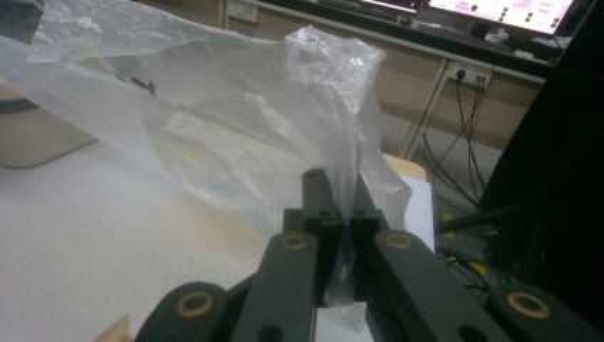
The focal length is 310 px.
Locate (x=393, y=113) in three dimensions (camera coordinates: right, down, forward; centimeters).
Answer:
(51.8, -32.9, 172.0)

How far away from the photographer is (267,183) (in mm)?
167

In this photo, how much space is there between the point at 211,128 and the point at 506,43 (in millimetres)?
1958

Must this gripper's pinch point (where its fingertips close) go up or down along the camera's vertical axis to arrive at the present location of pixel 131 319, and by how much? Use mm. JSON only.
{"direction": "down", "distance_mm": 113}

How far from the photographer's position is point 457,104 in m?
1.548

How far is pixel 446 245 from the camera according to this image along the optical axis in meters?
1.371

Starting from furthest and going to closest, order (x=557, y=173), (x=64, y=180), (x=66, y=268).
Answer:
(x=557, y=173), (x=64, y=180), (x=66, y=268)

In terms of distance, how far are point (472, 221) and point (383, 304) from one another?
4.726ft

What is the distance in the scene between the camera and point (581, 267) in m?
1.066

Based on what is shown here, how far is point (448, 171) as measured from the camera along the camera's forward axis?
1981 mm

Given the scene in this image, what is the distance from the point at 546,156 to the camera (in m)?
1.135

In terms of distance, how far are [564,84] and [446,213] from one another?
2.622 ft

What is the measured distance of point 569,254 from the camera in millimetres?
1108

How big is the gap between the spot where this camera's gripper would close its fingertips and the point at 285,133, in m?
0.062

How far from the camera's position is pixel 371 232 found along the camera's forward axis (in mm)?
84

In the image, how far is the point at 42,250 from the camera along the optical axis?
284 millimetres

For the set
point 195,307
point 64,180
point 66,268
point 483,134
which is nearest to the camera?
point 195,307

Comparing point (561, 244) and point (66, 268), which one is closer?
point (66, 268)

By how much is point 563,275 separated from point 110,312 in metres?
1.443

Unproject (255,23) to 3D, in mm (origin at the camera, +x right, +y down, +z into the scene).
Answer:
(-248, -821, 1698)

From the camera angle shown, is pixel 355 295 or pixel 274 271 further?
pixel 355 295

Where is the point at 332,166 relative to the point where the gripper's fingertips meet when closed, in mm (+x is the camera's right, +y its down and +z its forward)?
(3, -11, 4)

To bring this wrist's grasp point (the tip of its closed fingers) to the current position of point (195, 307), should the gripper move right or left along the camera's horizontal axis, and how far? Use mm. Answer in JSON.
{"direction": "left", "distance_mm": 28}

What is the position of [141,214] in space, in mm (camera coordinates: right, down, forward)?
(-177, 47, 342)

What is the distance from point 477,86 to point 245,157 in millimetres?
1612

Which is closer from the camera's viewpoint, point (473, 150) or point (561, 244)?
point (561, 244)

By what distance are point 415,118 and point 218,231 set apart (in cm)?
157.2
